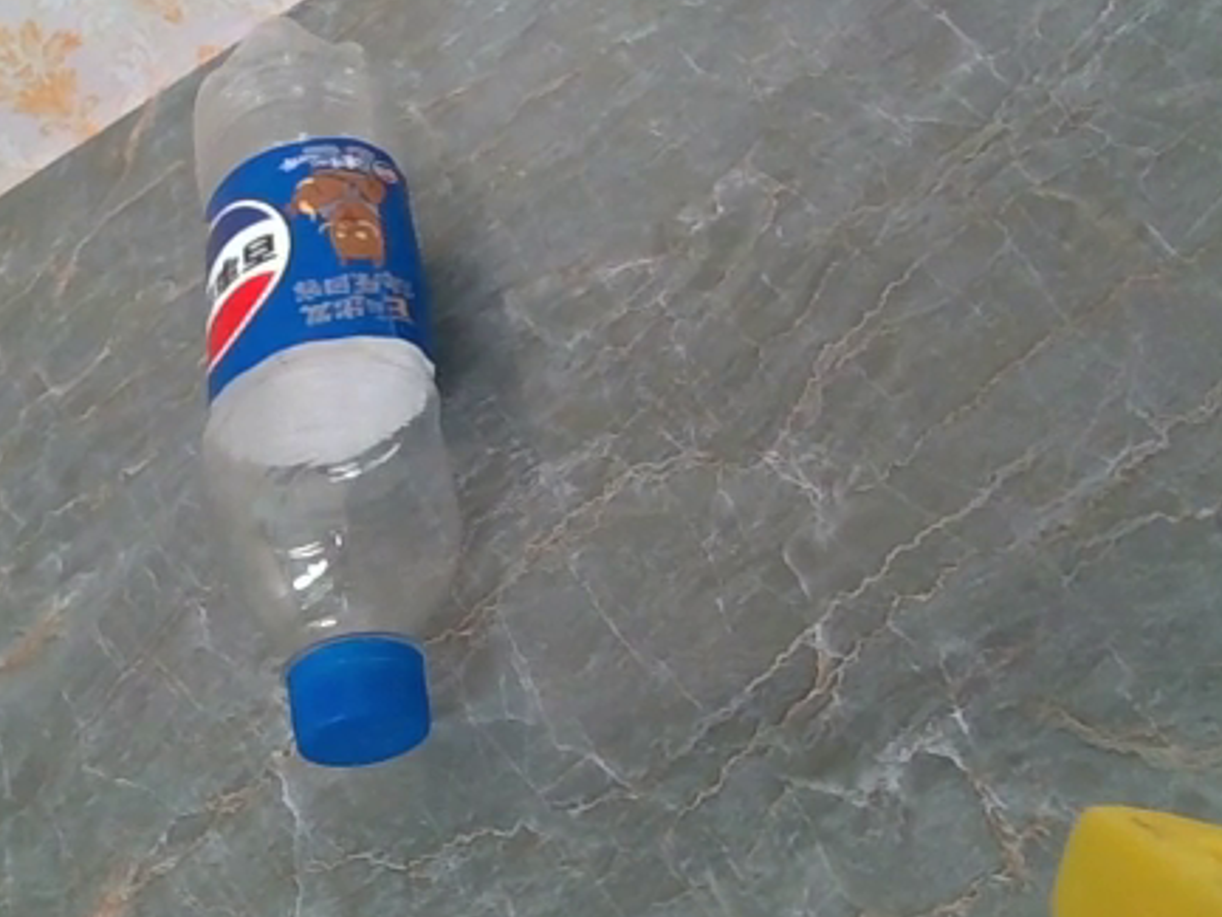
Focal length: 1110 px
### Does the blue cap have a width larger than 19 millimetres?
Yes.

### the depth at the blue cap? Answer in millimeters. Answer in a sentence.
In camera coordinates, the blue cap has a depth of 231 millimetres.

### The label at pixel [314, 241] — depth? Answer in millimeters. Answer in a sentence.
From the lens, the label at pixel [314, 241] is about 286 millimetres away.

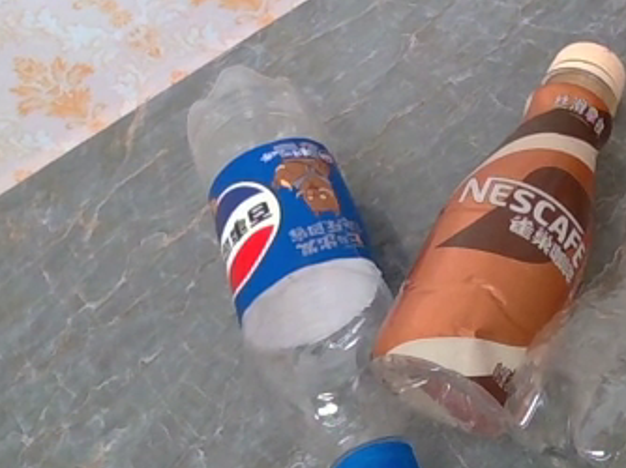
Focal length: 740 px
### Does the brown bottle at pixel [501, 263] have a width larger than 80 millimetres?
No.

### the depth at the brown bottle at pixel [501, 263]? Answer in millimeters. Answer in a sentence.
In camera coordinates, the brown bottle at pixel [501, 263] has a depth of 241 millimetres.

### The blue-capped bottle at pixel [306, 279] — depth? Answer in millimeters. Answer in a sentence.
From the lens, the blue-capped bottle at pixel [306, 279] is about 282 millimetres away.

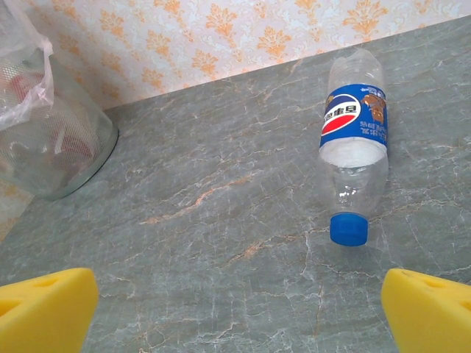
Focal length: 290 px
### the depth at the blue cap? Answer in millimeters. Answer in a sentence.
In camera coordinates, the blue cap has a depth of 234 millimetres.

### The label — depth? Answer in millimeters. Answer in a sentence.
From the lens, the label is about 284 millimetres away.

